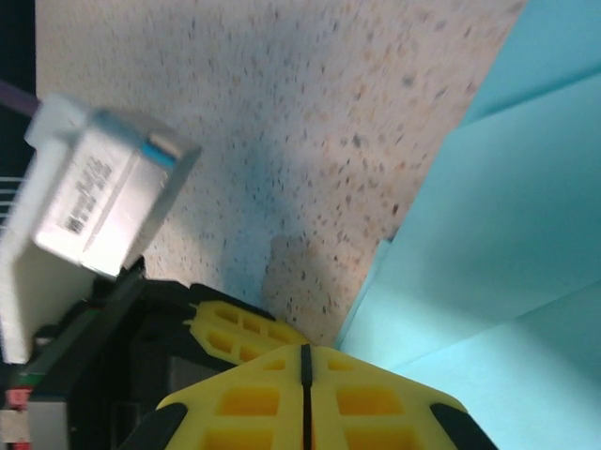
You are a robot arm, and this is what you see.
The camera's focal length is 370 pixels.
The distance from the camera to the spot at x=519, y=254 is 0.100 meters.
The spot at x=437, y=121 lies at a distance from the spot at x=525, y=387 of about 0.082 meters.
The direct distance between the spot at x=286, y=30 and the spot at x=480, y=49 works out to 0.084 meters.
